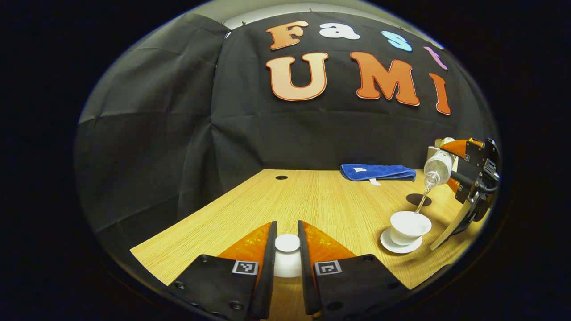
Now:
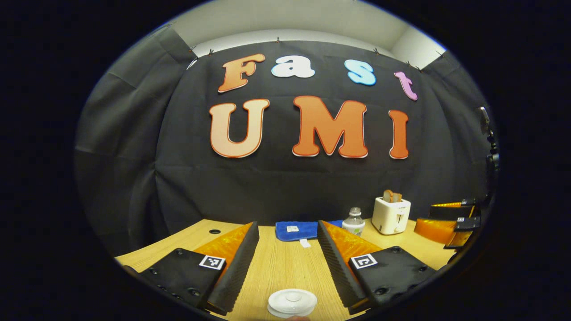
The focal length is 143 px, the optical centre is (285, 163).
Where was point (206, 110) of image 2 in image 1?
[261, 64]
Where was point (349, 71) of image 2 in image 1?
[388, 39]
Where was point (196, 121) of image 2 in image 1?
[251, 75]
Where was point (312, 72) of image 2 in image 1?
[357, 36]
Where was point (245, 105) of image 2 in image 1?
[304, 57]
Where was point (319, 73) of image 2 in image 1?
[363, 37]
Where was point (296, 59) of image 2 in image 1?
[338, 25]
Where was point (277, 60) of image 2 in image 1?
[321, 26]
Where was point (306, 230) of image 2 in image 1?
[374, 170]
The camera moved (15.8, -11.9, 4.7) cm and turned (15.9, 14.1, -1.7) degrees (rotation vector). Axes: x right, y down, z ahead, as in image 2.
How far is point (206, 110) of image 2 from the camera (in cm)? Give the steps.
Same point in image 1: (261, 64)
Lens distortion: too large to triangulate
Estimated depth ~ 64.9 cm
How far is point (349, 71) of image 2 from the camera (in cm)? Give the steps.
Same point in image 1: (388, 39)
Lens distortion: too large to triangulate
Estimated depth ~ 60.5 cm
